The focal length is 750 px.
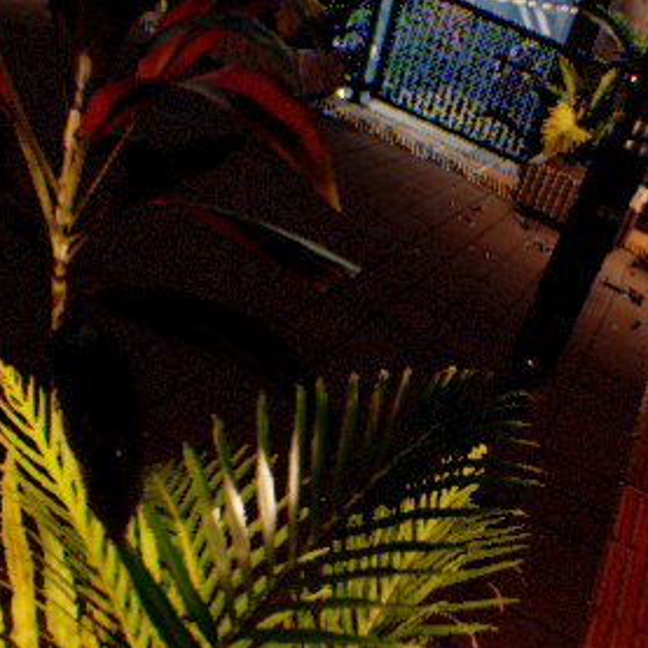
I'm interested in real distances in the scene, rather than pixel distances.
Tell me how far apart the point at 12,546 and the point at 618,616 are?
2288 mm

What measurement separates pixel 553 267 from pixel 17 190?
2.74 m

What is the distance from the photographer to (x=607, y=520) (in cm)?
312

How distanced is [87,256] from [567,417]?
101 inches

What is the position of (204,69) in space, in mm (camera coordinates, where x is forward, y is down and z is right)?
(8037, -2265, -1008)

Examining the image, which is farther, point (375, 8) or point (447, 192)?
point (375, 8)

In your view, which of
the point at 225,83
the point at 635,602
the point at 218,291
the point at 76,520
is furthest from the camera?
the point at 218,291

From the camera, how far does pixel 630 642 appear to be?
2456 millimetres

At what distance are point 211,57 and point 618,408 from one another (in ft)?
17.9

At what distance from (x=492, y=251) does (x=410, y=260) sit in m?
0.96

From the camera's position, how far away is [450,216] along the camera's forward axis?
20.8ft

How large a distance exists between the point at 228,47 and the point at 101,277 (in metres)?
4.52

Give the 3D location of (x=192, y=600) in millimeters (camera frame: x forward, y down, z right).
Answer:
(750, 280, -131)

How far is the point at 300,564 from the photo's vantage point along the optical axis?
0.76 meters

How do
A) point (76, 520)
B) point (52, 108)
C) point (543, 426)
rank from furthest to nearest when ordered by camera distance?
point (52, 108)
point (543, 426)
point (76, 520)

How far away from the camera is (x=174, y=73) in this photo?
3.40 ft

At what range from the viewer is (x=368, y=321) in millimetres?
4273

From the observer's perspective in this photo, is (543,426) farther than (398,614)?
Yes

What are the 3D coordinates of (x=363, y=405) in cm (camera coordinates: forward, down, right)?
(350, 39, 19)

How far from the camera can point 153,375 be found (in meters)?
3.32

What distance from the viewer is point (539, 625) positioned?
246 cm

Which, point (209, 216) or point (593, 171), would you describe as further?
point (593, 171)

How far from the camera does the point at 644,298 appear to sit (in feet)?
19.5
